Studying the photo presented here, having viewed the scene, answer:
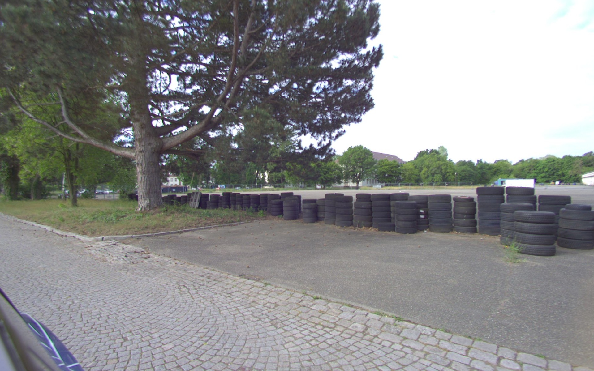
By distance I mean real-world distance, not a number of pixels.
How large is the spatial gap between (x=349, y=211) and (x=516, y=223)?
16.9 ft

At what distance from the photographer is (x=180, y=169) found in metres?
20.1

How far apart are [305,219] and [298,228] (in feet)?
4.97

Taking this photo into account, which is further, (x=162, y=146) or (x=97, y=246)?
(x=162, y=146)

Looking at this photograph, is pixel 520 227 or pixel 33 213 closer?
pixel 520 227

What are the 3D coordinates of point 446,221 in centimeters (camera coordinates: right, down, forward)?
(447, 104, 897)

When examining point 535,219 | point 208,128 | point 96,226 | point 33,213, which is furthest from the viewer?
point 33,213

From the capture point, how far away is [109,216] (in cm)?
1333

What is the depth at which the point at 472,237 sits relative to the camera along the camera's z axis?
27.3ft

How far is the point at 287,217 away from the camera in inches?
527

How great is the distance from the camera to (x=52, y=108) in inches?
770

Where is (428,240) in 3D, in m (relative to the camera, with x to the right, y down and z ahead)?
(3.51, 1.42, 7.97)

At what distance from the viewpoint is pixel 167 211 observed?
42.5 ft

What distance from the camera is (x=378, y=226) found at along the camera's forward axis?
1025 centimetres

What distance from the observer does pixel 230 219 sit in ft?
41.7

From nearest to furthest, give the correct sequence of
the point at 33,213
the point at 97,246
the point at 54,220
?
the point at 97,246 < the point at 54,220 < the point at 33,213

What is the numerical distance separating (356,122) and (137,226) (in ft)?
32.9

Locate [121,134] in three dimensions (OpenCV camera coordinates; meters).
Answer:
(-10.72, -3.04, 19.37)

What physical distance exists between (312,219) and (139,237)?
619 centimetres

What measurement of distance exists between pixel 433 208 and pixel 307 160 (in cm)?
694

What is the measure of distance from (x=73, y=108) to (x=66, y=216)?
20.2ft

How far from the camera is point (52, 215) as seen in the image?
49.3 feet
